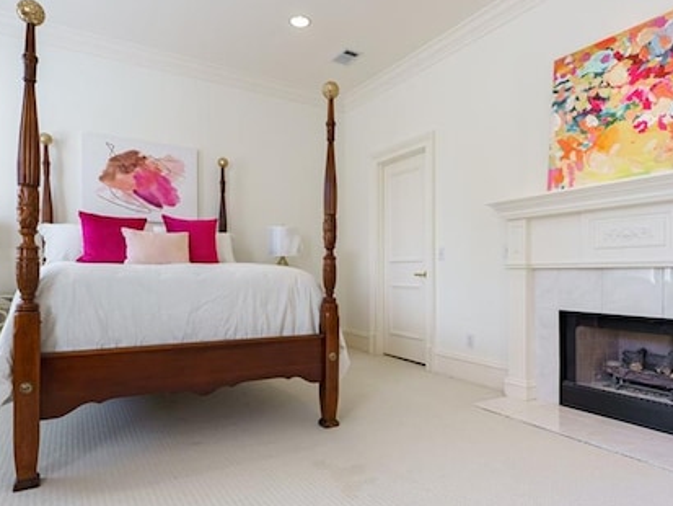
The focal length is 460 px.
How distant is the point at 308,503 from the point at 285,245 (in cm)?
305

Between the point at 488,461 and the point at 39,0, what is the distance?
165 inches

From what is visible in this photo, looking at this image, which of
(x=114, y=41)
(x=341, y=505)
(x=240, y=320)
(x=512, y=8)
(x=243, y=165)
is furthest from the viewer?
(x=243, y=165)

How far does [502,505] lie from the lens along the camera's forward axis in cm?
160

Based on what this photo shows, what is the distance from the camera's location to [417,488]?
1.74 meters

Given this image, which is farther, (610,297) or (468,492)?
(610,297)

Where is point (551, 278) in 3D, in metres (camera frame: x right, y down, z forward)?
(1.39, 0.17, 2.93)

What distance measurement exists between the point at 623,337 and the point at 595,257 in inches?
20.4

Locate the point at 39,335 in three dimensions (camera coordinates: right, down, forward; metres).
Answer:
(-1.15, 0.32, 1.78)

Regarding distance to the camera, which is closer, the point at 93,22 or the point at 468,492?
the point at 468,492

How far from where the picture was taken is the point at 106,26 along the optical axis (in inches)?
147

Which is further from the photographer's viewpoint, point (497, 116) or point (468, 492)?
point (497, 116)

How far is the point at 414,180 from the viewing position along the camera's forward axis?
438 cm

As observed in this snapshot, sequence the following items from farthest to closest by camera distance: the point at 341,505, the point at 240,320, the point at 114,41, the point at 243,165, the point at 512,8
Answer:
the point at 243,165, the point at 114,41, the point at 512,8, the point at 240,320, the point at 341,505

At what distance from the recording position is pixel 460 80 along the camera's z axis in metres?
3.71

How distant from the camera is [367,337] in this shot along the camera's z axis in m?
4.80

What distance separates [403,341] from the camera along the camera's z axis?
439 cm

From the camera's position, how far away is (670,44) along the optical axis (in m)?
2.37

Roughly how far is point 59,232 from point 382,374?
2.71 m

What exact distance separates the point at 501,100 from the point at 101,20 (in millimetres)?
3108

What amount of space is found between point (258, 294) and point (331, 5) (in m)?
2.29

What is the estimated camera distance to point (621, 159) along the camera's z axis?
2537 mm

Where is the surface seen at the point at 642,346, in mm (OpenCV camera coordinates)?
(1777, 546, 2617)
